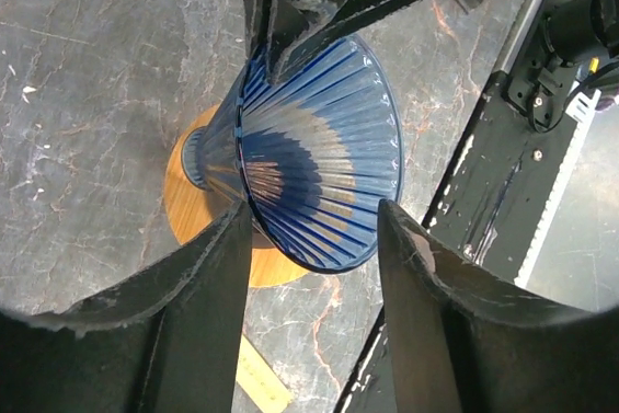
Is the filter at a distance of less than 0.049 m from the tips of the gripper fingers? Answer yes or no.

No

